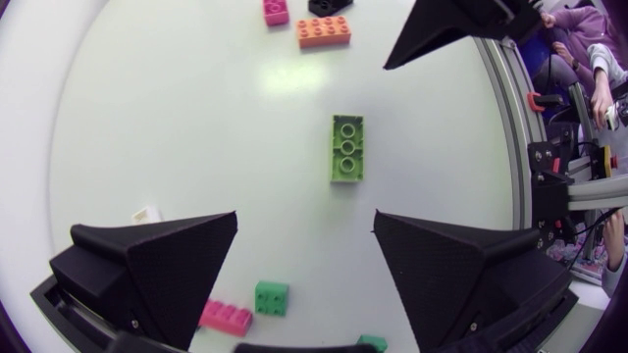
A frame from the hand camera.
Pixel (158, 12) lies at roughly 27.8 centimeters from the camera.
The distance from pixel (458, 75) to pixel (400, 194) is 18.9 centimeters.
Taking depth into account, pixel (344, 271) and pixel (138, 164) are 28.0 centimeters apart.
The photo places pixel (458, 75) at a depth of 23.6 centimeters.
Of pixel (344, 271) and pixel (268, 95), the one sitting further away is pixel (268, 95).
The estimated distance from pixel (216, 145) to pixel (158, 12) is 31.2 centimeters.
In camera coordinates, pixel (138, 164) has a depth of 23.3 centimeters.
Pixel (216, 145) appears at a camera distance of 23.2 centimeters.
